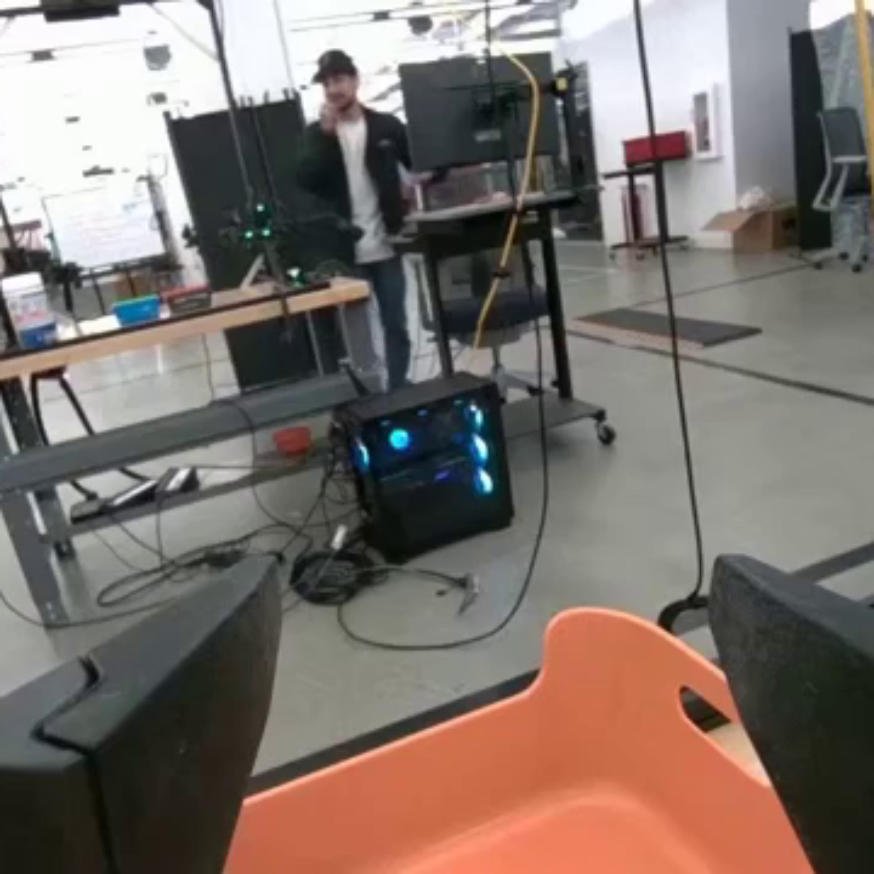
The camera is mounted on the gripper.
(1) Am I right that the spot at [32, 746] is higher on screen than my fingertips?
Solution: no
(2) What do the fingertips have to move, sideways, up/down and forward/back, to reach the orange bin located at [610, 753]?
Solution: right: 2.6 inches, down: 6.5 inches, forward: 6.0 inches
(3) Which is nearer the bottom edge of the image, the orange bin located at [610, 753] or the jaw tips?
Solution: the orange bin located at [610, 753]
